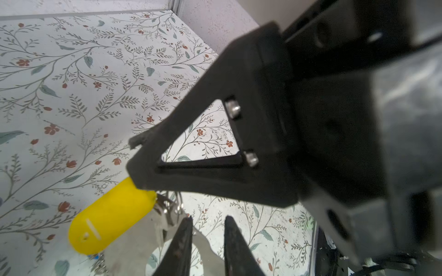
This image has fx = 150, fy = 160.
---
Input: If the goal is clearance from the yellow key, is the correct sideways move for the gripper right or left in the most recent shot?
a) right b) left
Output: a
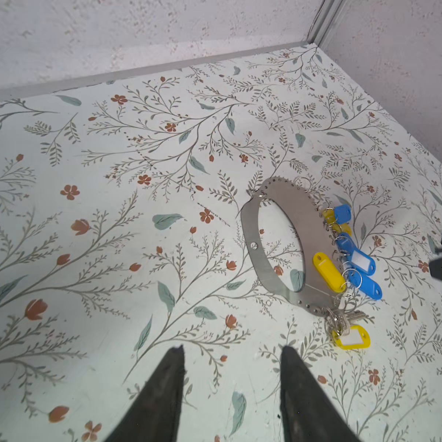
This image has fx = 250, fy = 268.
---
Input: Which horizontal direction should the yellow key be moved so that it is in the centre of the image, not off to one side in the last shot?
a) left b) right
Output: a
